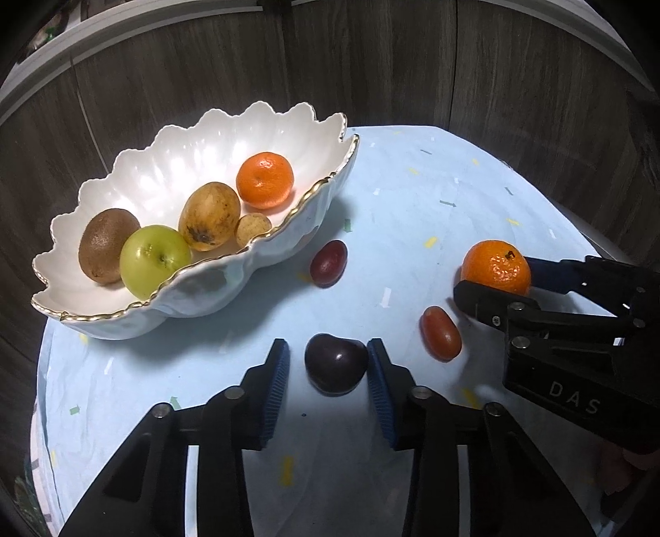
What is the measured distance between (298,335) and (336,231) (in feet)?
0.28

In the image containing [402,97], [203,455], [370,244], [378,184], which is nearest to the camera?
[203,455]

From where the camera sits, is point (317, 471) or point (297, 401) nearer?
point (317, 471)

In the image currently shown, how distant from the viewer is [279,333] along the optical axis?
0.14 meters

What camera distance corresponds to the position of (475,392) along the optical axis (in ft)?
0.34

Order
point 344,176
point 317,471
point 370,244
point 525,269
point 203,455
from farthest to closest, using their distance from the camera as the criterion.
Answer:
point 370,244 → point 344,176 → point 525,269 → point 317,471 → point 203,455

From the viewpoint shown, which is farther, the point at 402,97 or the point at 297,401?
the point at 402,97

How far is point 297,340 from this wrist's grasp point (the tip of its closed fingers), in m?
0.02

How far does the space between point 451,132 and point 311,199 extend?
405 mm

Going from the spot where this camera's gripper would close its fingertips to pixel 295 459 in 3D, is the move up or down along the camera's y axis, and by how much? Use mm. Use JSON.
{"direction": "down", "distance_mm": 46}

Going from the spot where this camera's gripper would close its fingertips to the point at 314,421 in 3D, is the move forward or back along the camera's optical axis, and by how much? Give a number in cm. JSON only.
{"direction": "back", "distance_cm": 2.5}

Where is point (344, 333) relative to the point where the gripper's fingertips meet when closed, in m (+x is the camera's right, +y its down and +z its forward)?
(0.010, -0.006, 0.003)

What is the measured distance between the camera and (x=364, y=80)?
37.0 centimetres

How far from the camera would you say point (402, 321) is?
5.32 inches

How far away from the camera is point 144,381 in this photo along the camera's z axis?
0.12 meters

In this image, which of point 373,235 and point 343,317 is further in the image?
point 373,235

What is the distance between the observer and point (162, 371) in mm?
120

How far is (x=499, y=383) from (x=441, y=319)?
51mm

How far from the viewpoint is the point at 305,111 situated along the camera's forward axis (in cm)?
20.7

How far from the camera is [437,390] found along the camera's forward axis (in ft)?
0.36

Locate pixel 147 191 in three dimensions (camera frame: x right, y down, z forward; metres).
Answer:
(-0.202, -0.101, 0.222)

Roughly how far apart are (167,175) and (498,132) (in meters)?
0.48

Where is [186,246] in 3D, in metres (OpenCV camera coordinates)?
(-0.085, -0.021, 0.136)

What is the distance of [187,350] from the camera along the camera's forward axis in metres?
0.13

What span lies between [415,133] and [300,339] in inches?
13.21

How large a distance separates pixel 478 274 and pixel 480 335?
3.5cm

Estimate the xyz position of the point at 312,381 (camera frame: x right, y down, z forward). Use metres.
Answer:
(-0.007, 0.050, 0.118)
